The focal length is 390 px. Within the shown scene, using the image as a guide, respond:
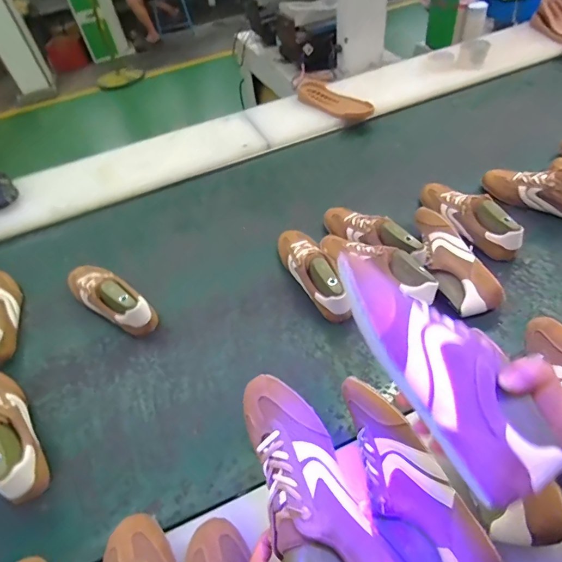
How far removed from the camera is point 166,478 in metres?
0.60

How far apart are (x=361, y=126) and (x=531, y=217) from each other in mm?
577

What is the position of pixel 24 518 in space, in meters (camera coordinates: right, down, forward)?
(-0.381, 0.352, 0.583)

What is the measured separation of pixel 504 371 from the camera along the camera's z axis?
346mm

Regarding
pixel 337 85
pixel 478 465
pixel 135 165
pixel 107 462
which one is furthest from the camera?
pixel 337 85

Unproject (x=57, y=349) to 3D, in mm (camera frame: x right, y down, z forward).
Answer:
(-456, 140, 803)

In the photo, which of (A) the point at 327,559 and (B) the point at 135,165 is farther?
(B) the point at 135,165

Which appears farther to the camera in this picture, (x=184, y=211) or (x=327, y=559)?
(x=184, y=211)

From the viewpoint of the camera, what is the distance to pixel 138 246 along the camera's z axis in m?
1.00

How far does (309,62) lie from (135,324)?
1291 mm

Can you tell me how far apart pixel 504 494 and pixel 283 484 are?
0.622 feet

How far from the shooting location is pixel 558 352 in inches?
21.22

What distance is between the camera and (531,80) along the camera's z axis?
1304 millimetres

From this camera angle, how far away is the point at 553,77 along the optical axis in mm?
1323

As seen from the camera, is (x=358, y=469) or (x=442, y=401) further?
(x=358, y=469)

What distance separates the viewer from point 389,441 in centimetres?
48.7

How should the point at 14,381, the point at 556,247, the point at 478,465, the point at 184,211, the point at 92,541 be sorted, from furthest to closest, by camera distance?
the point at 184,211, the point at 556,247, the point at 14,381, the point at 92,541, the point at 478,465

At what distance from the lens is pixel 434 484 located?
0.45 meters

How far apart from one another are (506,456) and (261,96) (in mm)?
2091

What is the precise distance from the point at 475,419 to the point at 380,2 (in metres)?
1.44

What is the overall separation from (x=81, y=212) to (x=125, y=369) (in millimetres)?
570

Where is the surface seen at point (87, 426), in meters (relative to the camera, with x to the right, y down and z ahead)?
(-0.339, 0.255, 0.690)

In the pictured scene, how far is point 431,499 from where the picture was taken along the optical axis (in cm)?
44.3
